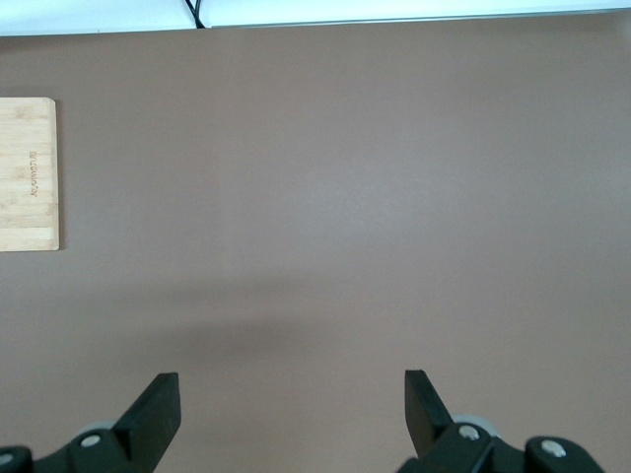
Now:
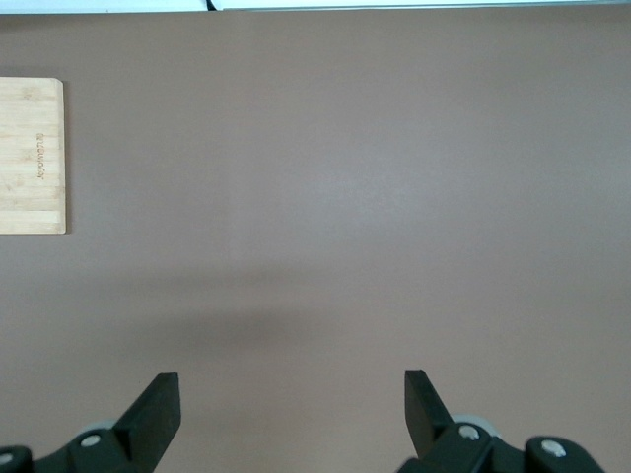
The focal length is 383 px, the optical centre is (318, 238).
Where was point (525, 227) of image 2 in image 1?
[515, 233]
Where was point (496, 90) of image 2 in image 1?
[481, 99]
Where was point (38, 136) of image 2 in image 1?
[31, 154]
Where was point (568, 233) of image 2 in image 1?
[557, 238]
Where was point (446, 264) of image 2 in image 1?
[437, 272]
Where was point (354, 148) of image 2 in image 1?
[343, 159]
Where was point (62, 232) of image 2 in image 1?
[56, 248]
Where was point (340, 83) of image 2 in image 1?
[328, 95]
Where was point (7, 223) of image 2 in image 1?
[0, 240]
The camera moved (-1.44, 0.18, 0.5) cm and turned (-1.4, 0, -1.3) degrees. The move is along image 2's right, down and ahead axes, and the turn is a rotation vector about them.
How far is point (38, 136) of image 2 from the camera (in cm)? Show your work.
In image 1: (31, 154)
Lens distortion: small
Without the rotation = (31, 154) rotated by (1.4, 0, 1.3) degrees = (31, 138)
Shift in x = 31 - 38 = -7 px, too small to triangulate
Depth by eye ~ 58.1 cm
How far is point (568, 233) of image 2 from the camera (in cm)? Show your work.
In image 1: (557, 238)
Lens distortion: small
Without the rotation = (557, 238) rotated by (1.4, 0, 1.3) degrees = (557, 234)
Shift in x = 557 - 568 = -11 px
Pixels from centre = 557 - 318 = 239 px
Depth = (focal length * move right - pixels from centre * move ahead) / shift = (383 * (-1.44) - 239 * 0.5) / (-11) = (-551.52 - 119.5) / (-11) = -671.02 / (-11) = 61.0 cm
